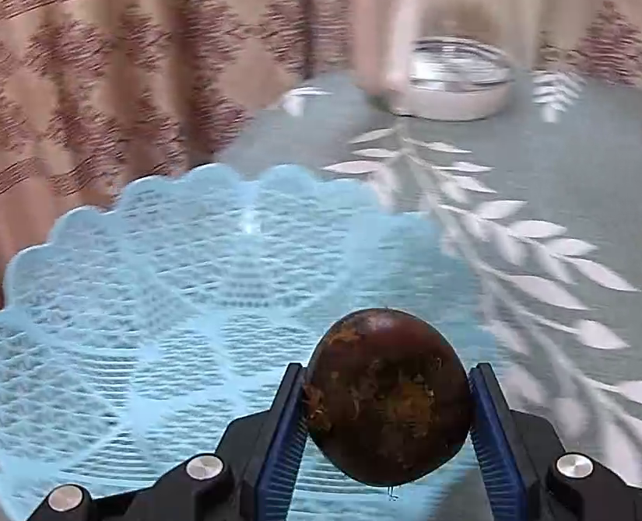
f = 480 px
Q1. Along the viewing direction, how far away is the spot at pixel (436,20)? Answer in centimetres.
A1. 39.5 cm

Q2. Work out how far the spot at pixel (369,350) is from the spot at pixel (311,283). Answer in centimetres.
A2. 15.2 cm

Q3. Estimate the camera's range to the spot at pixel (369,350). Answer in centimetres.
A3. 10.4 cm

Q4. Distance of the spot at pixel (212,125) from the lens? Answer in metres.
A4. 0.742 m

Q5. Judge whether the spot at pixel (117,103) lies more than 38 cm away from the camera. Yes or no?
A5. yes

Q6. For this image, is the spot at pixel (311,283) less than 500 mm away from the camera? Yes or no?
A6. yes

